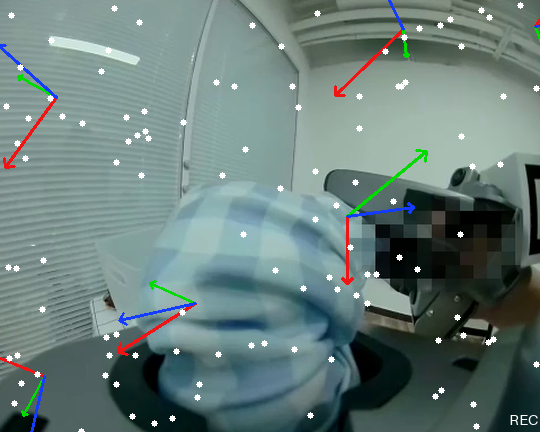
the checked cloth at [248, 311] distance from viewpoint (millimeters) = 63
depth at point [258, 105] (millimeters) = 1010
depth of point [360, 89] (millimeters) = 1283
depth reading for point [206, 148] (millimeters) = 741
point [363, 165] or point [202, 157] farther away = point [363, 165]
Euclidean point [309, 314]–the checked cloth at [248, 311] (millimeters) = 28
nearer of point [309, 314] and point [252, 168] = point [309, 314]
